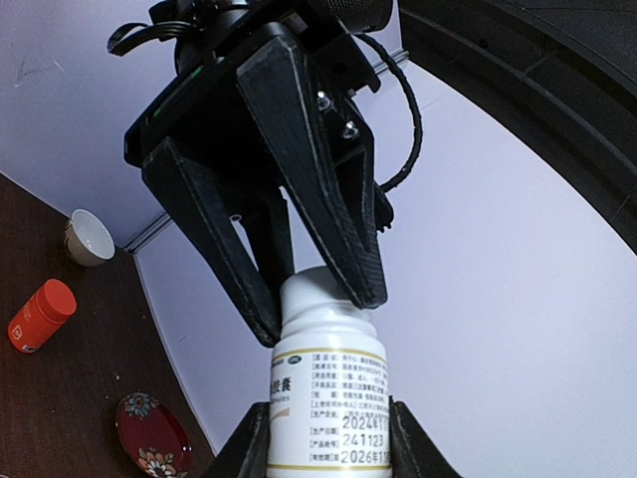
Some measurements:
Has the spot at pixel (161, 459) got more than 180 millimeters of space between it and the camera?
Yes.
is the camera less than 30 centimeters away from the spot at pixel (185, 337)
No.
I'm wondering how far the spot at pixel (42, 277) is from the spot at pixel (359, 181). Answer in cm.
Approximately 56.6 centimeters.
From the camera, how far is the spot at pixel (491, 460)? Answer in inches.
Approximately 17.9 inches.
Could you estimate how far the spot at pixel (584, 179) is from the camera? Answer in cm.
Approximately 218.4 centimeters.
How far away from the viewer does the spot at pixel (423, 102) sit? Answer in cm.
Approximately 80.8 centimeters.
